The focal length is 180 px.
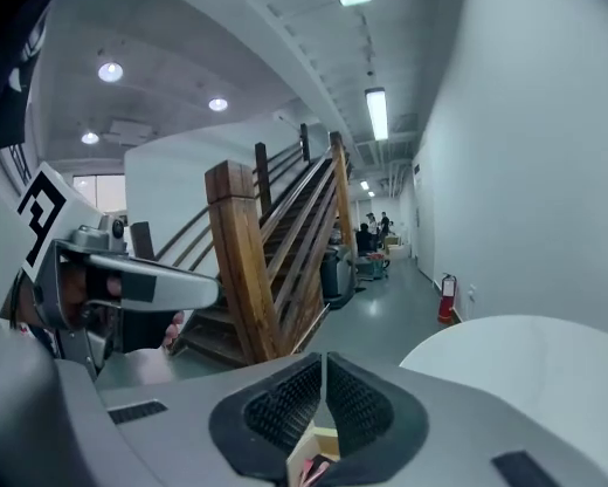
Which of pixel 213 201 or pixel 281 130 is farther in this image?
pixel 281 130

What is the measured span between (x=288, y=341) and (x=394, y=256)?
13.747 ft

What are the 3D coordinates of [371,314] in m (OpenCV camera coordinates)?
(0.772, 0.811, 1.839)

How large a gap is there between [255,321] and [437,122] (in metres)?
2.479

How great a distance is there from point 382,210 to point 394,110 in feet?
8.980

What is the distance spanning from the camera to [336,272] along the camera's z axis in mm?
2046

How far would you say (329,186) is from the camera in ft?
7.344

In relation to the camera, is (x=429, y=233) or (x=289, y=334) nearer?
(x=289, y=334)

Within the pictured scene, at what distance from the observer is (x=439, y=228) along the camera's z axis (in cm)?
190.6

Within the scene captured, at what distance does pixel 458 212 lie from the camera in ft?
4.158

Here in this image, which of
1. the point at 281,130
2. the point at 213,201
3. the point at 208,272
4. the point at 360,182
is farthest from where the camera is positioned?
the point at 360,182

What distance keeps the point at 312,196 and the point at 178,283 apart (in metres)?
1.583

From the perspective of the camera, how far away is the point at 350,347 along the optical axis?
52.65 inches

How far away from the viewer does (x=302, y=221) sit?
1.364m

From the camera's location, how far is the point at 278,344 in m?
0.857

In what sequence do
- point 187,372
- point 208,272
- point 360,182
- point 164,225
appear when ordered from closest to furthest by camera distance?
point 187,372 < point 164,225 < point 208,272 < point 360,182

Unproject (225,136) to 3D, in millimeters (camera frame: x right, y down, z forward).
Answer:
(-1285, -1737, 2614)

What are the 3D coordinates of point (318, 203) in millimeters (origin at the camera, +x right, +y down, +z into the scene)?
(161, -460, 2001)

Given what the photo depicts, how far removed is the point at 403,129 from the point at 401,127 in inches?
2.35

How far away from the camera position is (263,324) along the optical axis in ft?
2.577

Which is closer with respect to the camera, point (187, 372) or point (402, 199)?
point (187, 372)

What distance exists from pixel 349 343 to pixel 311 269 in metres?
0.780

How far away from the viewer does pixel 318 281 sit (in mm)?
1851
